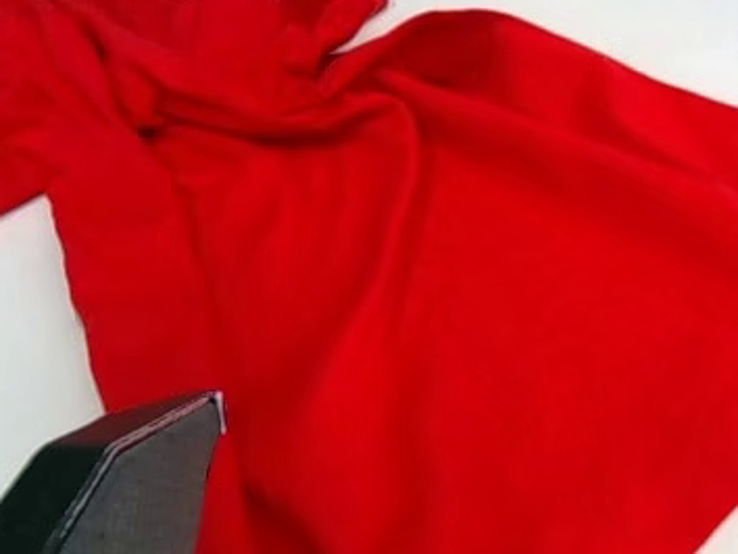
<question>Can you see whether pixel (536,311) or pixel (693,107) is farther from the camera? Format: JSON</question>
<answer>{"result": "pixel (693,107)"}</answer>
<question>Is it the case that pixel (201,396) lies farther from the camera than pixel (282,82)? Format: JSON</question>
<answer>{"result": false}</answer>
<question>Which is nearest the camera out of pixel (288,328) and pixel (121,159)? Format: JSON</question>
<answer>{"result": "pixel (288,328)"}</answer>
